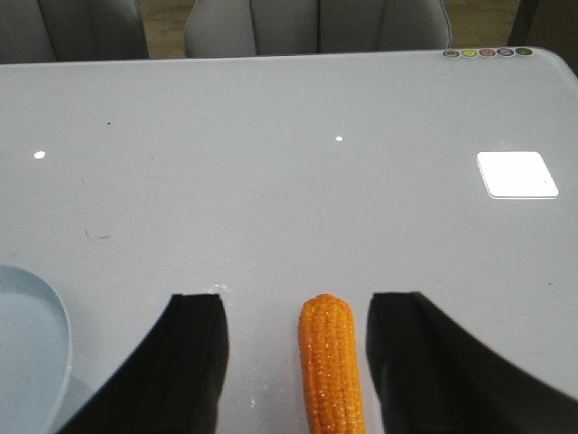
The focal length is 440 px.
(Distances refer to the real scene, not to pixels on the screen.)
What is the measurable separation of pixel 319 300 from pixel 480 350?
11.34 inches

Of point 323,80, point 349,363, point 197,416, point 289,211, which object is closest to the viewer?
point 197,416

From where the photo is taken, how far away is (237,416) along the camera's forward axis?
34.6cm

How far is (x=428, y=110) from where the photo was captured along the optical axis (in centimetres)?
61.9

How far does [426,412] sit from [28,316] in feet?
1.411

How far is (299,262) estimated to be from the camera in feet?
1.462

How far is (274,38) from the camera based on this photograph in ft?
2.922

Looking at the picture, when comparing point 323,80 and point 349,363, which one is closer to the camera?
point 349,363

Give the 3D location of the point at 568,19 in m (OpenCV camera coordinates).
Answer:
(0.807, -0.534, 1.277)

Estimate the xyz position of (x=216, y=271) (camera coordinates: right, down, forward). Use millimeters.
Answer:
(-69, 65, 443)

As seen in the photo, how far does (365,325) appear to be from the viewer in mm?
394

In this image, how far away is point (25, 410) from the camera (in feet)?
1.169

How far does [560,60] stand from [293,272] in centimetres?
56.9

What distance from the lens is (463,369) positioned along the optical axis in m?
0.079

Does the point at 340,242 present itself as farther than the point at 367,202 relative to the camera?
No

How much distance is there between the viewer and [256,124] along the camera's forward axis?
618 mm

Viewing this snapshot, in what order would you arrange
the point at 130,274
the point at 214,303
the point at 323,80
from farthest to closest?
the point at 323,80, the point at 130,274, the point at 214,303

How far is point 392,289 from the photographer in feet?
1.376

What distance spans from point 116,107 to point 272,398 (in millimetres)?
496

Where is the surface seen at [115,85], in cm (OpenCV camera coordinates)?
(-27.2, -19.2, 71.2)

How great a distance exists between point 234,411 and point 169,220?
22.6cm

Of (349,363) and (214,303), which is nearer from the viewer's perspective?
(214,303)

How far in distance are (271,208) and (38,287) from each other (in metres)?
0.246
